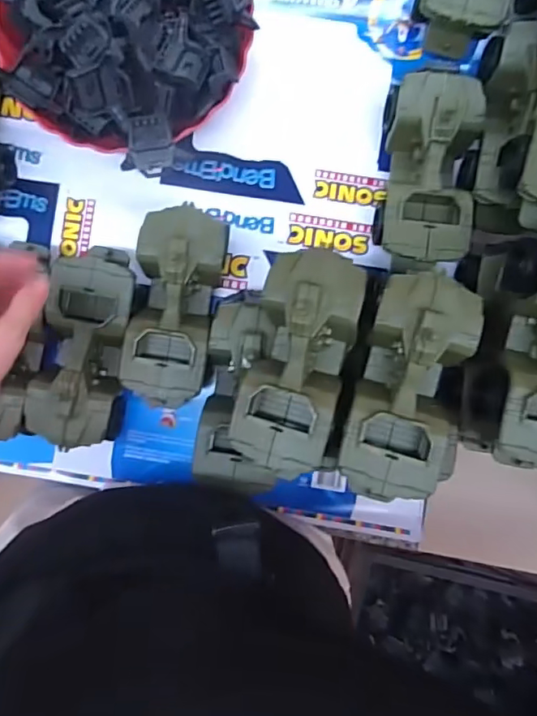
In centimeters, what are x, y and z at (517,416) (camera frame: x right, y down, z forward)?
(19.1, 4.3, 41.7)

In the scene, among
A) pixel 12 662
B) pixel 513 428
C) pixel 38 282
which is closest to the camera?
pixel 12 662

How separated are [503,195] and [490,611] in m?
0.893

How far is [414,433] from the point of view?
1.445 ft

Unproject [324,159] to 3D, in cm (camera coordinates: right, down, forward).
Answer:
(5.7, -20.7, 53.4)

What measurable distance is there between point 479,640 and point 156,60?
1.134 m

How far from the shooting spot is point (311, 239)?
0.539 meters

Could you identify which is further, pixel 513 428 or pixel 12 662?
pixel 513 428

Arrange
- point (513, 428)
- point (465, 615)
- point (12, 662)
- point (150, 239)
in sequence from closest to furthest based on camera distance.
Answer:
point (12, 662), point (513, 428), point (150, 239), point (465, 615)

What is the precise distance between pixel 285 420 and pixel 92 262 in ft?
0.736

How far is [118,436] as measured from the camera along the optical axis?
0.557m

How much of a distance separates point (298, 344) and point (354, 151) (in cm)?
24.4

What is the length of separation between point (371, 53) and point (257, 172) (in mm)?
169

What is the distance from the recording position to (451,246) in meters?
0.474

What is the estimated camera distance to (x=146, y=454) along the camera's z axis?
55.4 centimetres

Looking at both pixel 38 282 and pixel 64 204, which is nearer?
pixel 38 282

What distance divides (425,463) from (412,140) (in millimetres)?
301

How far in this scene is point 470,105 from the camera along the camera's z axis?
1.538ft

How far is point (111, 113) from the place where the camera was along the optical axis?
0.478m

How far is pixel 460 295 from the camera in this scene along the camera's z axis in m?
0.414

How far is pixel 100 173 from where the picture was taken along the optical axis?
1.740 ft

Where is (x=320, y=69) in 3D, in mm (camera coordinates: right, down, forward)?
(54, -301, 530)

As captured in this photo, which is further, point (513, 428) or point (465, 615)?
point (465, 615)
